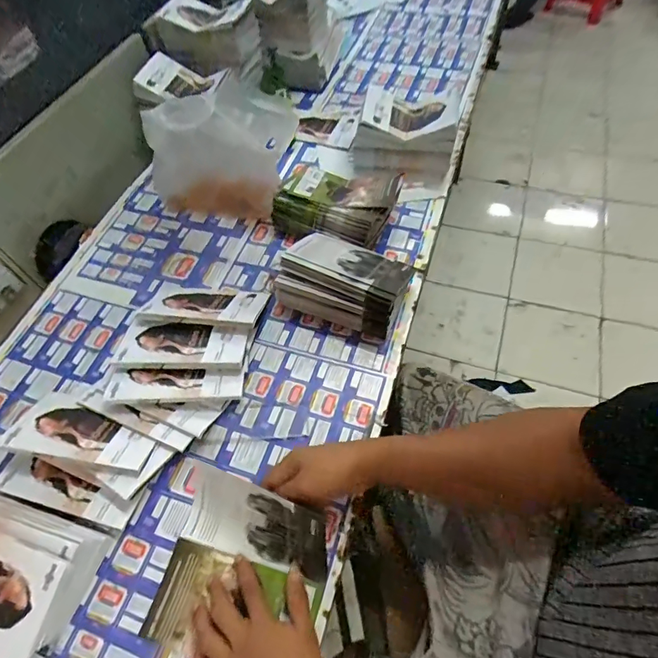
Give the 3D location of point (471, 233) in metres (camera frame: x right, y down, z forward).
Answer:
(0.568, -0.381, 1.725)

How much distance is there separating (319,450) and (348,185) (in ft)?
1.606

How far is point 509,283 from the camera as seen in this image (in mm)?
1541

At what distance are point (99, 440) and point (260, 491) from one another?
0.231m

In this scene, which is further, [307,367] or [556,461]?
[307,367]

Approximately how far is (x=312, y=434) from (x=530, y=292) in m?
1.228

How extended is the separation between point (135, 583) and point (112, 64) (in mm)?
876

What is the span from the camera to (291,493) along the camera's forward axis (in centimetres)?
45.4

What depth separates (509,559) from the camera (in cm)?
43.5

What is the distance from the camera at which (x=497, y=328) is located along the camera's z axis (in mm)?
1468

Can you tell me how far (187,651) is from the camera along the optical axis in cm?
44.4

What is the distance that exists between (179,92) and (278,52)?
22.0cm

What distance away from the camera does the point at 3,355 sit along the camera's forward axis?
2.231 feet

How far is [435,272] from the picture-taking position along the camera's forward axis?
160.4 cm

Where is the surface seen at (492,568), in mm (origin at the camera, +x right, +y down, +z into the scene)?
(167, 244, 442)

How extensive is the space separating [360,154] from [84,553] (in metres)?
0.754

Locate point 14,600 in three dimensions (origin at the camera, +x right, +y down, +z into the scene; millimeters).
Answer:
(-319, 275, 440)

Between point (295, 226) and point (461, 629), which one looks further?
point (295, 226)

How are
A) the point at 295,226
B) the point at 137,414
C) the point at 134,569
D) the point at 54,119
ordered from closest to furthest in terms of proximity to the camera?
the point at 134,569, the point at 137,414, the point at 295,226, the point at 54,119

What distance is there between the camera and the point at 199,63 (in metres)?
0.907

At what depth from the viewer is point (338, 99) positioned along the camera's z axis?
3.170 ft

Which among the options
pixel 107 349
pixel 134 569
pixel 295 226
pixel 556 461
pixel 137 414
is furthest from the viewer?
pixel 295 226
